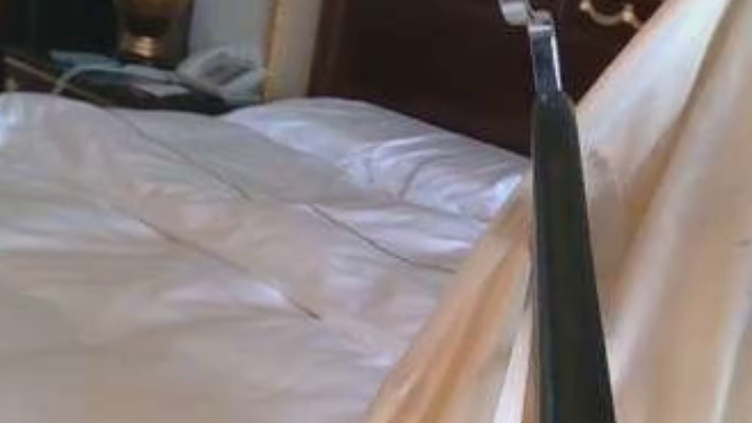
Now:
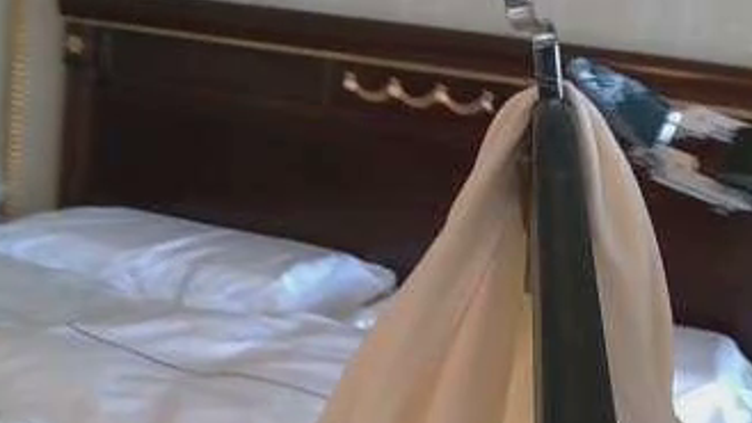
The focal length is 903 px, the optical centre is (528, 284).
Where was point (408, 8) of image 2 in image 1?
out of view
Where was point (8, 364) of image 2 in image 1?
[257, 231]
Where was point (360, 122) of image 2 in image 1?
[589, 43]
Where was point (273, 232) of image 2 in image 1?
[494, 141]
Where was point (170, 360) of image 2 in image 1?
[390, 248]
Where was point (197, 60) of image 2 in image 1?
out of view
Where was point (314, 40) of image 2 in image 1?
out of view
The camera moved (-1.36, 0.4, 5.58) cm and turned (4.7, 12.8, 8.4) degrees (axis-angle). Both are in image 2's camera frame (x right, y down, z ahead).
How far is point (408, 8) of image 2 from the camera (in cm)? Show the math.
Match in image 1: out of view, so can't triangulate
Estimated depth ≈ 200.7 cm
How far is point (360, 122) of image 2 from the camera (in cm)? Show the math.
Match in image 1: (589, 43)
Lens distortion: small
With the camera's turn undone = (589, 43) rotated by (-4.7, -12.8, -8.4) degrees = (357, 127)
Shift in y = 127 - 122 = 5 px, too small to triangulate
Estimated depth ≈ 201.8 cm
